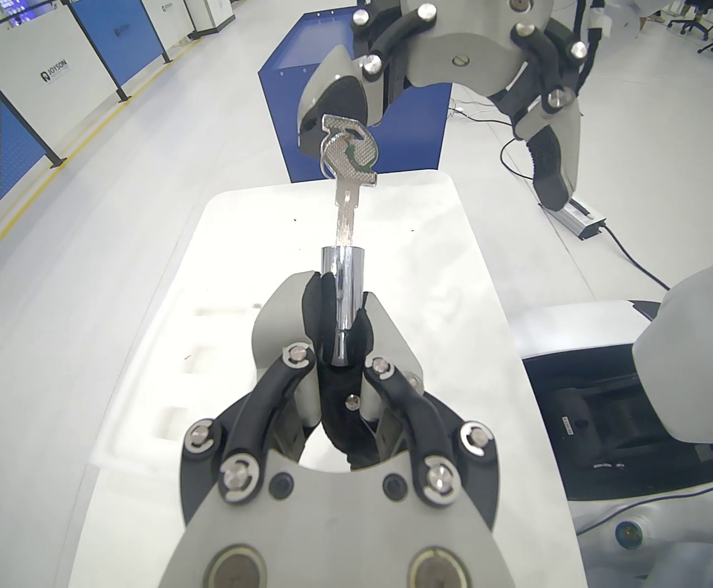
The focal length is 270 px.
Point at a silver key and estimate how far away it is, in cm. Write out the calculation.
Location: (350, 152)
Endpoints: (344, 245), (351, 119)
Apparent size = sqrt((351 - 344)**2 + (245 - 119)**2) = 126 px
Physical size ~ 5.5 cm
Depth = focal length * physical size / apparent size = 270 * 5.5 / 126 = 11.8 cm
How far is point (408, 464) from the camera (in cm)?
6.5
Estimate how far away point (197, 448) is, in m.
0.067
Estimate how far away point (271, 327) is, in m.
0.095
